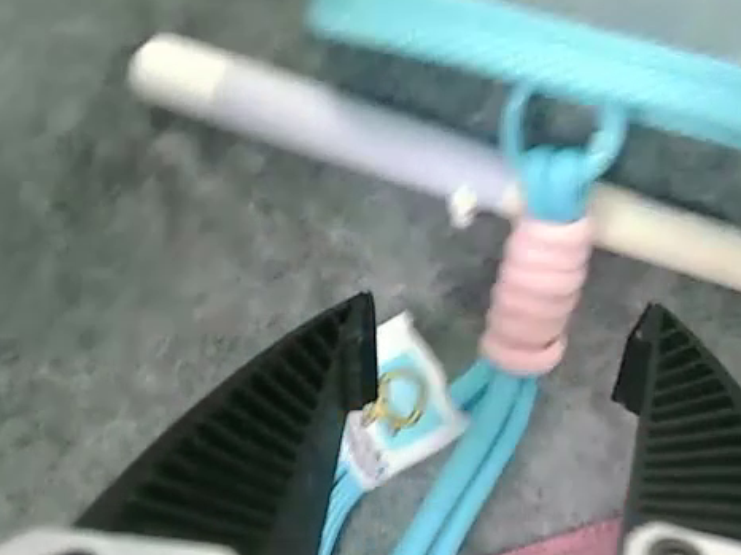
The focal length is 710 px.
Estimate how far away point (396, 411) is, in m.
0.155
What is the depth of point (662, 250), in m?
0.143
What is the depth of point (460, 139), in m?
0.138
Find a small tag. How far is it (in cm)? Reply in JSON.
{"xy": [414, 420], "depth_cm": 15.5}
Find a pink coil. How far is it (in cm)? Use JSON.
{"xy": [544, 269], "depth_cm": 12.9}
